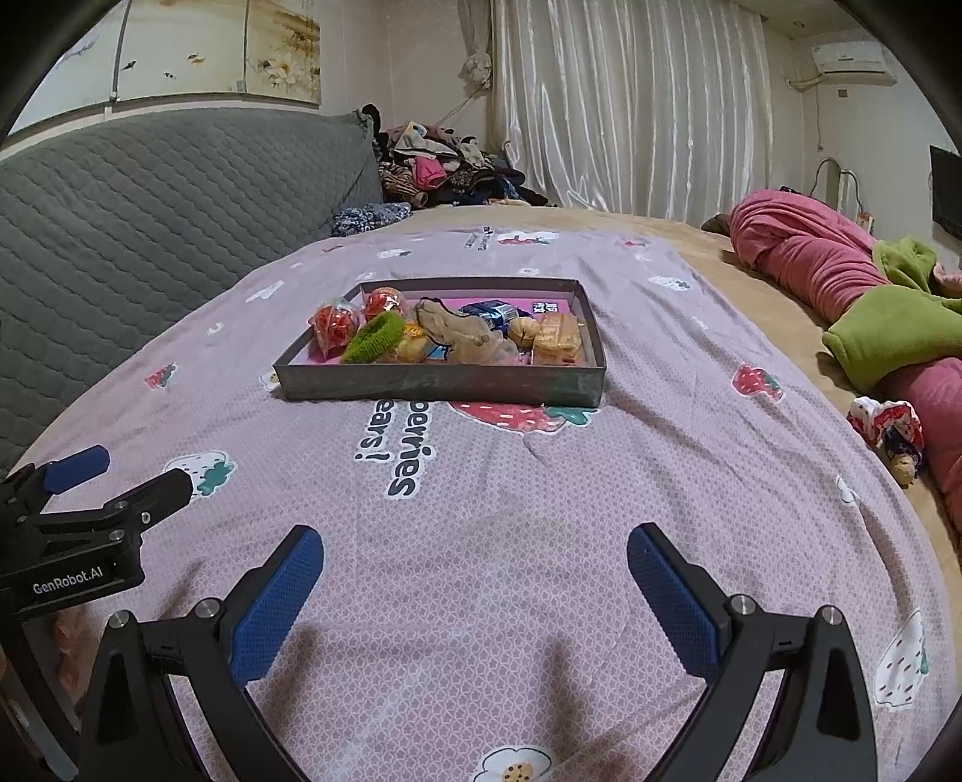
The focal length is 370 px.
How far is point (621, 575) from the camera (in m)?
0.162
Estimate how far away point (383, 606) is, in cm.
15.4
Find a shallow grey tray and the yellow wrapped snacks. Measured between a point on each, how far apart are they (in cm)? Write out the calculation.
Shallow grey tray: pixel (444, 385), depth: about 30.3 cm
Yellow wrapped snacks: pixel (557, 340), depth: about 31.2 cm
Offset in the image plane: about 10.5 cm
Depth offset = 31.2 - 30.3 = 0.9 cm
Straight-line distance = sqrt(offset in the image plane^2 + depth offset^2) = sqrt(10.5^2 + 0.9^2) = 10.5 cm
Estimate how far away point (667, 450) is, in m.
0.231
